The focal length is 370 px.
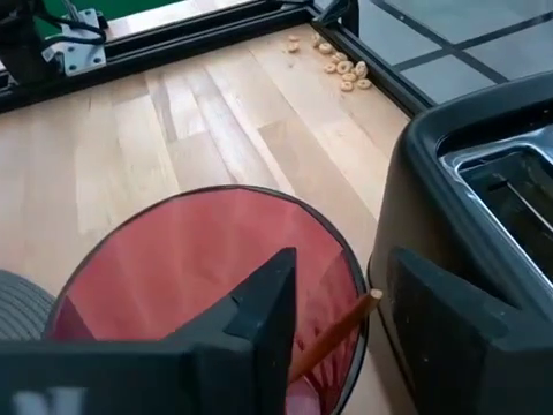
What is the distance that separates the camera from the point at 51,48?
0.496 m

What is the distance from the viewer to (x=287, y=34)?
53.0 cm

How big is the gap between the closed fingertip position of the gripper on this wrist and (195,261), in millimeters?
55

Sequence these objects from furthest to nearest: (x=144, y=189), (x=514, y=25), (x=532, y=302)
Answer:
(x=514, y=25) > (x=144, y=189) > (x=532, y=302)

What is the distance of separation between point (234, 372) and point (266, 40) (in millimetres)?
540

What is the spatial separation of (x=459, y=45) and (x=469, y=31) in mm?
168

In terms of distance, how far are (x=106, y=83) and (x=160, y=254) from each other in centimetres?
45.2

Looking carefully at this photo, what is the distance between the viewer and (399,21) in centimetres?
221.0

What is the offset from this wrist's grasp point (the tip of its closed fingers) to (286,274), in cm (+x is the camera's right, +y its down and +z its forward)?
(-1.6, -0.2, -2.3)

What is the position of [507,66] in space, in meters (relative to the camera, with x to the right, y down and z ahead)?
(1.164, -0.711, 1.787)

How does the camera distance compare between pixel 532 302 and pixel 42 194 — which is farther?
pixel 42 194

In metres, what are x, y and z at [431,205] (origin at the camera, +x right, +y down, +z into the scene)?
(0.053, -0.001, 0.124)

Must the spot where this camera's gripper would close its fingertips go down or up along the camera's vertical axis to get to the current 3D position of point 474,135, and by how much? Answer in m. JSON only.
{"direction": "up", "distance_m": 0.046}

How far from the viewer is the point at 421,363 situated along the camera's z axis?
80 mm

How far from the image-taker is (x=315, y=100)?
1.389ft

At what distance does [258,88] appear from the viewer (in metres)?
0.453

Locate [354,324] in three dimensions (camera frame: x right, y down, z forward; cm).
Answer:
(2.1, 3.1, 9.8)

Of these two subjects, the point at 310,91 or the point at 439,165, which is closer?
the point at 439,165

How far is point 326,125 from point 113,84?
0.972ft

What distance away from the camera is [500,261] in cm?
10.3

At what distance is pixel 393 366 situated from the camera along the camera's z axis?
235 mm

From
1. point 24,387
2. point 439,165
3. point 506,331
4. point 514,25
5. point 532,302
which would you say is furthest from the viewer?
point 514,25

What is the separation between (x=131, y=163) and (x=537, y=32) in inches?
94.92

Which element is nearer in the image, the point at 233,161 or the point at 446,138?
the point at 446,138

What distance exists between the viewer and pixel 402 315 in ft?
0.296

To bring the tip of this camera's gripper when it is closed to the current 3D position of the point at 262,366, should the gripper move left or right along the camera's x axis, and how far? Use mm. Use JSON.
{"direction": "left", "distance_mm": 21}

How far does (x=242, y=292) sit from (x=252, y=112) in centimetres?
36.9
